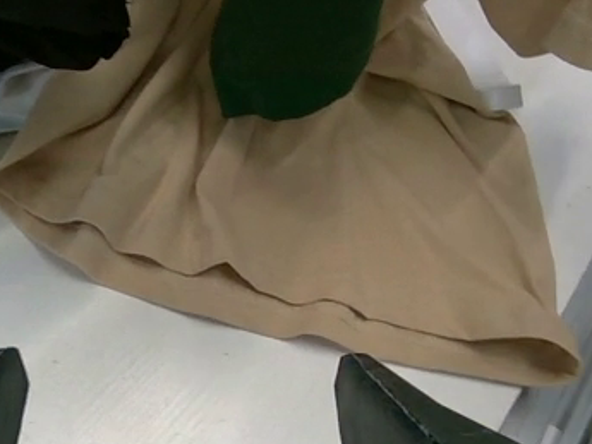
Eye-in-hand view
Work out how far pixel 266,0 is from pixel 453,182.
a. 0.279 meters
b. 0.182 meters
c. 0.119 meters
b. 0.182 meters
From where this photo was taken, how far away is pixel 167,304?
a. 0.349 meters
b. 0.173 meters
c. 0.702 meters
a. 0.349 meters
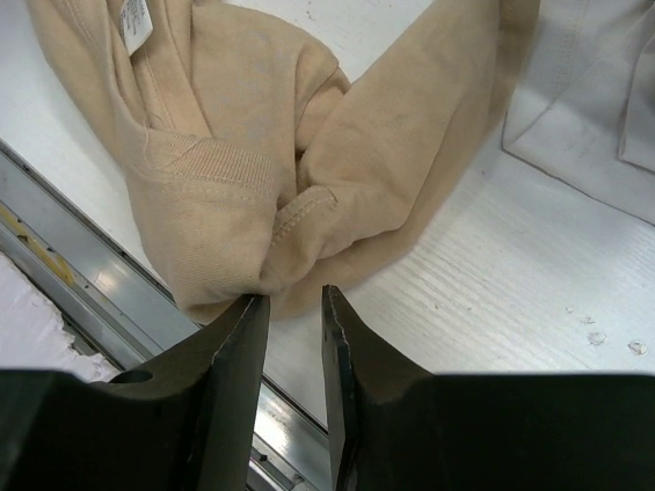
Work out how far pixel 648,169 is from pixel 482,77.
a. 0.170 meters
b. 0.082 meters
b. 0.082 meters
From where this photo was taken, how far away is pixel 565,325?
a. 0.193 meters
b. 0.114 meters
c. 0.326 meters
a. 0.193 meters
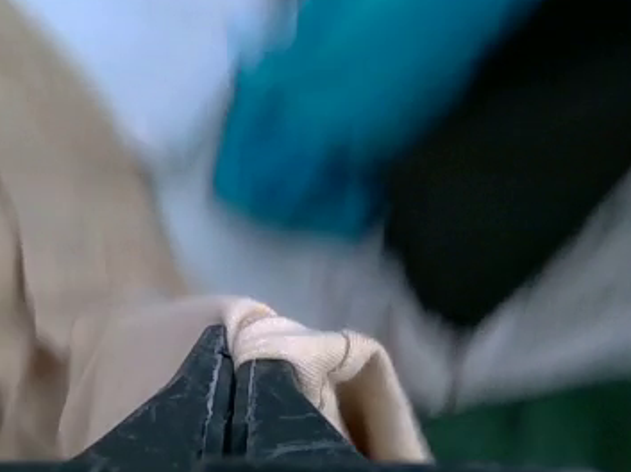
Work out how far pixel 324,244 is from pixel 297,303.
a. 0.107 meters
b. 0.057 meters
b. 0.057 meters
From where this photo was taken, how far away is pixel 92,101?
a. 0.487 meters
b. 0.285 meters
a. 0.487 meters
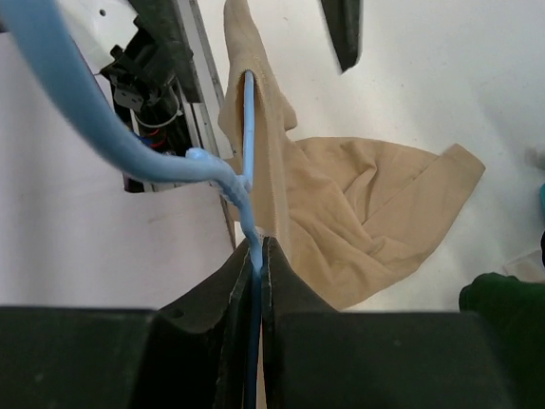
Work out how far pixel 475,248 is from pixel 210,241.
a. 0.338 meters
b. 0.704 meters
a. 0.338 meters
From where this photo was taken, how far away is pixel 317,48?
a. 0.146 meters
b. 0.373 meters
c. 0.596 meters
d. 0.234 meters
c. 0.596 meters
